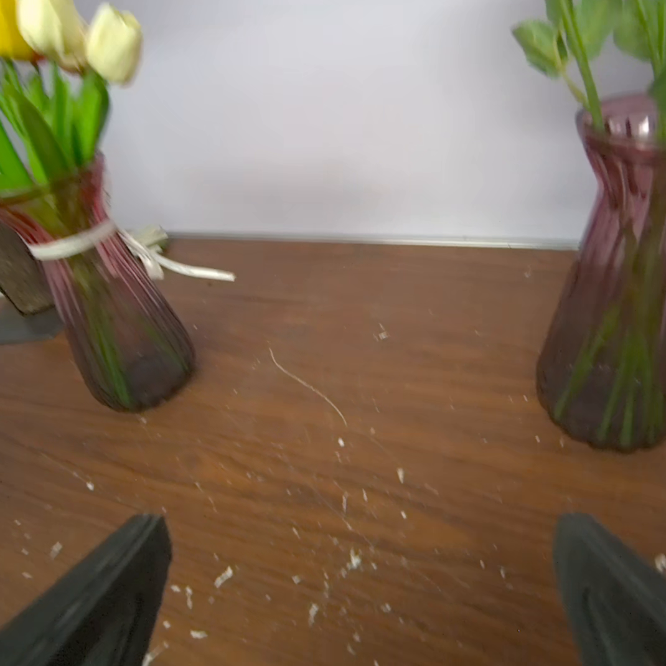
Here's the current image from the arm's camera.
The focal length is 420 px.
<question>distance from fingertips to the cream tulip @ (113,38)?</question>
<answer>~34.7 centimetres</answer>
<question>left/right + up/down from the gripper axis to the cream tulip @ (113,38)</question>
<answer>left 16.6 centimetres, up 11.1 centimetres</answer>
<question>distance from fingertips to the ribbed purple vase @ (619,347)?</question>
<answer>~25.1 centimetres</answer>
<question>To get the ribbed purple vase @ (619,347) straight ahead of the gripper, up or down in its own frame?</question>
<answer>down</answer>
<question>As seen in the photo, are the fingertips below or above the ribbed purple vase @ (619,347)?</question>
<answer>below</answer>
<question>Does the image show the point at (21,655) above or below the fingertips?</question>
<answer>below</answer>
